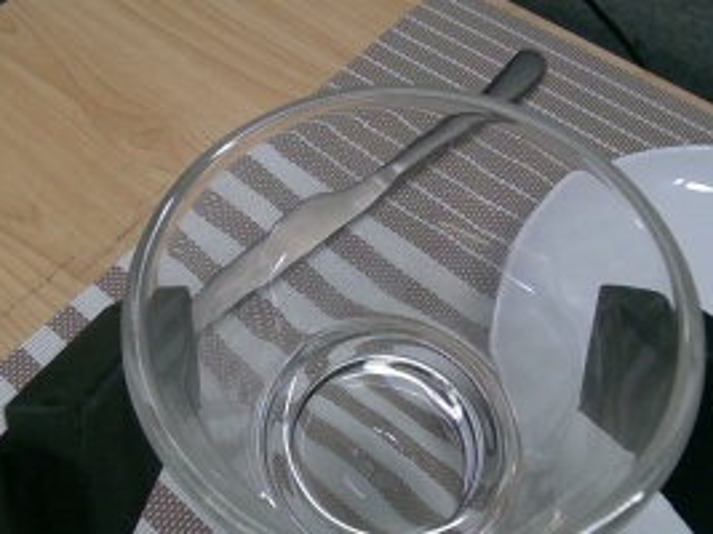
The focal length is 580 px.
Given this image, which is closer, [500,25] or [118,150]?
[118,150]

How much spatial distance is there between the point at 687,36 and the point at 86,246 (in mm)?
1399

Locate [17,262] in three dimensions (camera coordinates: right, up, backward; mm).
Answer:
(-133, 2, -223)

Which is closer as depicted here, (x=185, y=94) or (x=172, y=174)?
(x=172, y=174)

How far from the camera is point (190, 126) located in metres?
0.259

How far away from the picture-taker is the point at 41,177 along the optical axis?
243 mm

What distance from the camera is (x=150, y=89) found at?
269 millimetres

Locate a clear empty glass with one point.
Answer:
(377, 444)

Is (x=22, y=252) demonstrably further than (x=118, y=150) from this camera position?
No

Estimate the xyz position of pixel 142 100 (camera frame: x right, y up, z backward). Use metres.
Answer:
(-0.099, 0.077, -0.266)

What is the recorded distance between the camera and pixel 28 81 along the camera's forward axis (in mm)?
269

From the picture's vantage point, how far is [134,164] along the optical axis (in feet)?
0.814

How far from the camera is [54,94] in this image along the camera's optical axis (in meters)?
0.265

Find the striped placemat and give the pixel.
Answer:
(49, 359)

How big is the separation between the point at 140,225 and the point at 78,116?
0.069 metres

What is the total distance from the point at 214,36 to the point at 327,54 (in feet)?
0.187

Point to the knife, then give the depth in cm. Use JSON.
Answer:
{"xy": [514, 78], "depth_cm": 27.3}

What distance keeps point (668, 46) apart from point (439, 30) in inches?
46.42

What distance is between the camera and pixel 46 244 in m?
0.227

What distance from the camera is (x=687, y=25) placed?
1277 mm
